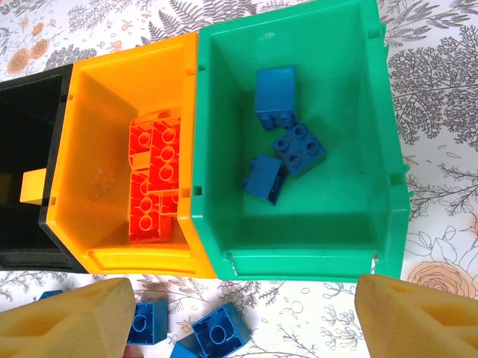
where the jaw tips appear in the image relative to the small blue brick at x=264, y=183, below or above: below
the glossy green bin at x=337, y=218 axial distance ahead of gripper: 120 millimeters
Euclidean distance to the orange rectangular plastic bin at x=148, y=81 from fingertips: 222 millimeters
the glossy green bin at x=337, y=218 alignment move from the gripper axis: right 74 millimeters / down 51 millimeters
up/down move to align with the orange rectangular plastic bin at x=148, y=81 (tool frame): up 41 millimeters
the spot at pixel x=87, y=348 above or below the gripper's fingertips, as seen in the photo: below
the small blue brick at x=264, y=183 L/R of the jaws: right
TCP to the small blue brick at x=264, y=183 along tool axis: 125 millimeters
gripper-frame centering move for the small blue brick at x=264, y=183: right 17 millimeters / down 23 millimeters
